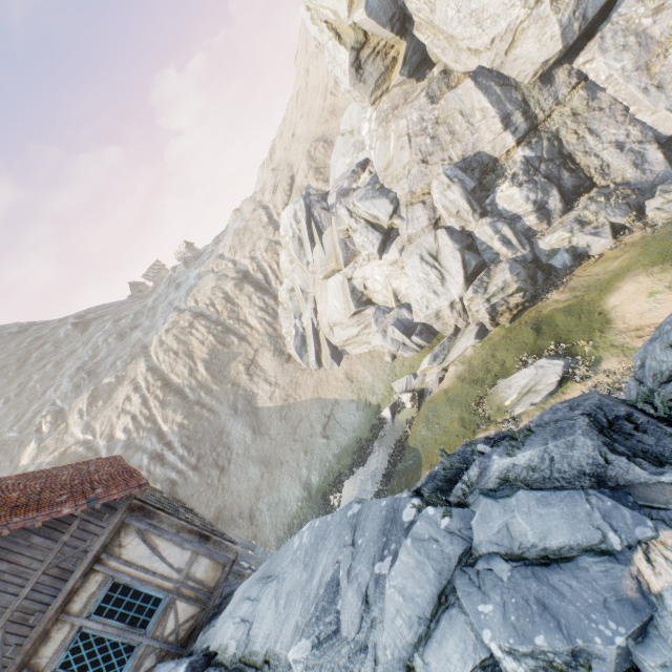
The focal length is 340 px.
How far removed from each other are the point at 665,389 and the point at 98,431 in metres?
51.4

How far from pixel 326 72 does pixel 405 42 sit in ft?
122

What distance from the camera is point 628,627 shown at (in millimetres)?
3031

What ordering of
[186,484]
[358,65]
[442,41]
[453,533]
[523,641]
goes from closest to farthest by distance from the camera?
[523,641] → [453,533] → [442,41] → [358,65] → [186,484]

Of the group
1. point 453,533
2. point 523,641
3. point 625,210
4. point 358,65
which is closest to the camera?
point 523,641

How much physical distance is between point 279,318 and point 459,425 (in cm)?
2523

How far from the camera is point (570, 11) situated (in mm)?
16172

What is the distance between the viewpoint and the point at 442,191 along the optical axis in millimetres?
21344

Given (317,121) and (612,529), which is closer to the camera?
(612,529)

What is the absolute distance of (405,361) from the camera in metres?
24.4

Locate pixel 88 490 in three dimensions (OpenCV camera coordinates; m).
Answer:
(-5.55, 3.48, 7.54)

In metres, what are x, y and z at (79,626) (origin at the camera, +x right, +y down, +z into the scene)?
(-5.02, 5.68, 6.57)

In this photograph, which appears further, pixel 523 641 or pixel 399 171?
pixel 399 171

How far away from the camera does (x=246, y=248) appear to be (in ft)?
165

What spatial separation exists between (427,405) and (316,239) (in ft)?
62.6

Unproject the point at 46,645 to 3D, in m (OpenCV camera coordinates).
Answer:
(-5.42, 5.79, 6.29)

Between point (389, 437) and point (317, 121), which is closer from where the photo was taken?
point (389, 437)

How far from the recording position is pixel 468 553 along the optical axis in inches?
175

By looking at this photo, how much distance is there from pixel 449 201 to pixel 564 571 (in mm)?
21320

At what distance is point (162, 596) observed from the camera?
7469mm

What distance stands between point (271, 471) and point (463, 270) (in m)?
20.8

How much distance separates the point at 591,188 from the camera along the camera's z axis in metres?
18.3

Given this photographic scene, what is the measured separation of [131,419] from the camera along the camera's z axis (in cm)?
3900
